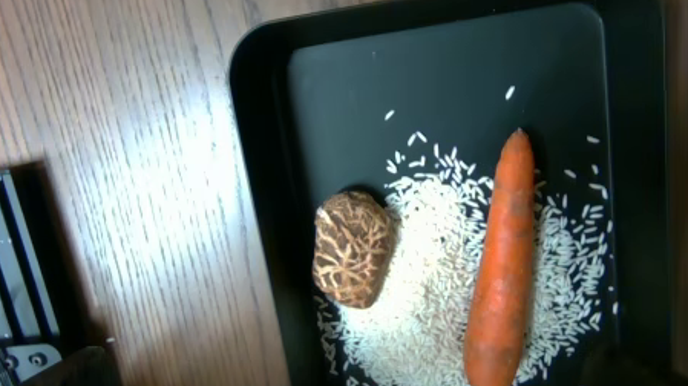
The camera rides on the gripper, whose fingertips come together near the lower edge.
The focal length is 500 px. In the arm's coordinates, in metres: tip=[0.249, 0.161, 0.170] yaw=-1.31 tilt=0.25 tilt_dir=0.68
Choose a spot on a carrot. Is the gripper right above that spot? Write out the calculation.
Carrot: at (501, 256)
Spot straight below the gripper: (385, 185)
Offset right in the image ≈ 0.060 m
Offset up in the image ≈ -0.031 m
Image right, in the arm's axes = (cos(yaw), sin(yaw)) = (cos(-1.31), sin(-1.31)) = (0.258, -0.966)
Image up, in the arm's axes = (-sin(yaw), cos(yaw)) = (0.966, 0.258)
Move = offset right × image right + offset up × image up = 0.060 × (0.258, -0.966) + (-0.031) × (0.966, 0.258) = (-0.014, -0.066) m
Goal = tip + move = (0.249, 0.161) + (-0.014, -0.066) = (0.235, 0.095) m
Distance to move = √((-0.014)² + (-0.066)²) = 0.067 m
Lined up (within 0.02 m)? 0.067 ≥ 0.02, so no
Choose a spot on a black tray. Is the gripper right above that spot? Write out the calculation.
Black tray: at (264, 227)
Spot straight below the gripper: (385, 185)
Offset right in the image ≈ -0.059 m
Offset up in the image ≈ -0.018 m
Image right, in the arm's axes = (cos(yaw), sin(yaw)) = (cos(-1.31), sin(-1.31)) = (0.258, -0.966)
Image up, in the arm's axes = (-sin(yaw), cos(yaw)) = (0.966, 0.258)
Move = offset right × image right + offset up × image up = -0.059 × (0.258, -0.966) + (-0.018) × (0.966, 0.258) = (-0.033, 0.052) m
Goal = tip + move = (0.249, 0.161) + (-0.033, 0.052) = (0.216, 0.213) m
Distance to move = √((-0.033)² + 0.052²) = 0.062 m
Lined up (within 0.02 m)? 0.062 ≥ 0.02, so no
